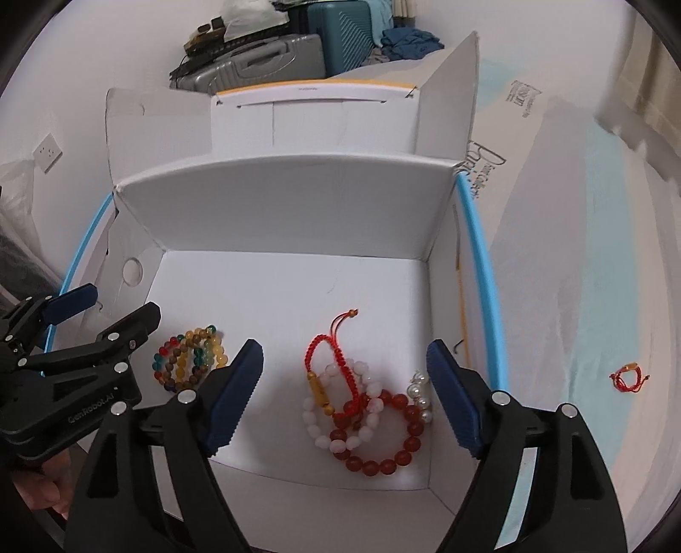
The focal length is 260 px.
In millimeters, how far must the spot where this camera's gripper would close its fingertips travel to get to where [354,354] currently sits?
101

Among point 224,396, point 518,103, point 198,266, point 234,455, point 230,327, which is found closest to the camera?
point 224,396

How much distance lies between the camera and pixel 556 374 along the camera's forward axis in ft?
0.639

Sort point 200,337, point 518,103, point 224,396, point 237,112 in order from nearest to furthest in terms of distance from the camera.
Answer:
point 224,396 < point 200,337 < point 237,112 < point 518,103

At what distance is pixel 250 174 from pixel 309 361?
0.545 feet

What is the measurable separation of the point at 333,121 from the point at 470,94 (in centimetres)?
26.3

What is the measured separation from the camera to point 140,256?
245 mm

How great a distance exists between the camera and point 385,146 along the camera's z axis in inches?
14.62

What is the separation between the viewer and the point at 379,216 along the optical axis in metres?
0.221

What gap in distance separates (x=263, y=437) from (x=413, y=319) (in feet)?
0.574

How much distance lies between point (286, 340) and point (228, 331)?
0.062m

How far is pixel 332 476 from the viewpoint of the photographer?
171 millimetres

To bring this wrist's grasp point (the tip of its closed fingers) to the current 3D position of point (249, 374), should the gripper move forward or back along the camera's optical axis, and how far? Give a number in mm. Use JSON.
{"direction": "back", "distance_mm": 34}

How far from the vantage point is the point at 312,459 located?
0.179m

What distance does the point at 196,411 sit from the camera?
0.064 m

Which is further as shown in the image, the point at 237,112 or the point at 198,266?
the point at 237,112

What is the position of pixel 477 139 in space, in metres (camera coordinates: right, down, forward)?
(0.251, -0.268, 0.415)

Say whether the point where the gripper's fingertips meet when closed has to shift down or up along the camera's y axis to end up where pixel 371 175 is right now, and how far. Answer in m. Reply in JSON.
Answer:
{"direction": "up", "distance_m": 0.112}

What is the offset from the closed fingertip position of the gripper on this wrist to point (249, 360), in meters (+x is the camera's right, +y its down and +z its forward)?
(-0.041, -0.003, -0.032)

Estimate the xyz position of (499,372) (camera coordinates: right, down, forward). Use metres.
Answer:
(0.070, 0.044, 0.101)

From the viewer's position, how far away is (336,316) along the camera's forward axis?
243 mm

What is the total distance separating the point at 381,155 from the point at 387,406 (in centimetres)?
19.7

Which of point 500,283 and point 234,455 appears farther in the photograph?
point 500,283

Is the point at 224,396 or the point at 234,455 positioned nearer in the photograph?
the point at 224,396

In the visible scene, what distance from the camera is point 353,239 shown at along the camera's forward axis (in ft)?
0.822

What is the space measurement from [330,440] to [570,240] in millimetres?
407

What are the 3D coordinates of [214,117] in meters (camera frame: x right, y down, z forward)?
(-0.234, -0.279, 0.352)
